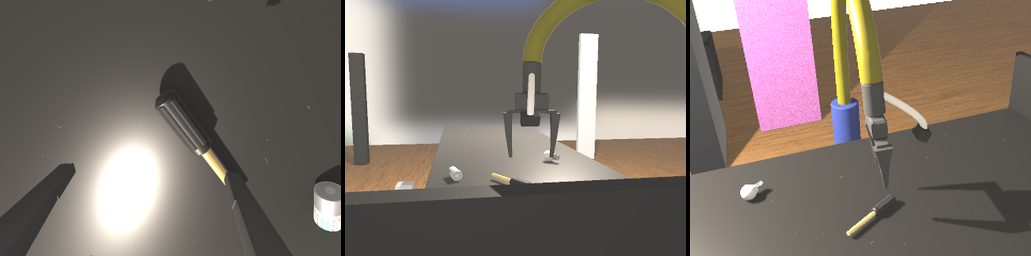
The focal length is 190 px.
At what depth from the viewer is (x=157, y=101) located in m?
0.150

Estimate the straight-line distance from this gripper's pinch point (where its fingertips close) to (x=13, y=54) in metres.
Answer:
0.145

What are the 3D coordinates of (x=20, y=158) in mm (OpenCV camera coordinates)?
(-158, 32, 201)

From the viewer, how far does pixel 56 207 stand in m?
0.238

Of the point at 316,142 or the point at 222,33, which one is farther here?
the point at 316,142

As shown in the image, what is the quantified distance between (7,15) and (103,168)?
14.8 cm

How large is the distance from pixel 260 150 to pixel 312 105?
0.059 metres

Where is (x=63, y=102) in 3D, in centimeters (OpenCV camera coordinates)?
(-9.4, -2.3, 16.9)

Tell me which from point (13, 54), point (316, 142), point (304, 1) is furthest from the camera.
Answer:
point (316, 142)

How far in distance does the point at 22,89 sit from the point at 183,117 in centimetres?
14.1

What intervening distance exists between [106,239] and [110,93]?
217mm

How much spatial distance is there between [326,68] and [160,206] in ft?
0.700

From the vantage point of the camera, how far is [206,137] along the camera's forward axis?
16.6cm

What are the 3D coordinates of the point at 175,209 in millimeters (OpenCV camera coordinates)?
(6, 100, 235)

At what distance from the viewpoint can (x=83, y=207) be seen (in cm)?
23.6

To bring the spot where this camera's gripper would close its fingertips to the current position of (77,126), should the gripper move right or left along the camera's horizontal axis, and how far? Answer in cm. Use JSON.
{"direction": "left", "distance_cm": 7.6}

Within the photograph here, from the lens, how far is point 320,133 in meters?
0.179

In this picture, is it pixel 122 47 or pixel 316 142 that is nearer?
pixel 122 47

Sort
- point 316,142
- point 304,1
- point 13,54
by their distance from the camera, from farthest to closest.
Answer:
1. point 316,142
2. point 13,54
3. point 304,1

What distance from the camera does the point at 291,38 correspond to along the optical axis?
14.1cm

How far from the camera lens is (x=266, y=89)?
0.160 meters

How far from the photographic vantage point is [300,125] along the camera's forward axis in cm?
17.5

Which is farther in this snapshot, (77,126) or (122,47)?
(77,126)

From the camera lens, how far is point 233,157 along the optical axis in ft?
0.638

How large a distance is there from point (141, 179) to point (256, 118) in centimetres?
13.3

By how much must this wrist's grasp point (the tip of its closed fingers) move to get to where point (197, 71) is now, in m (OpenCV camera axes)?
(0.034, -0.070, 0.045)
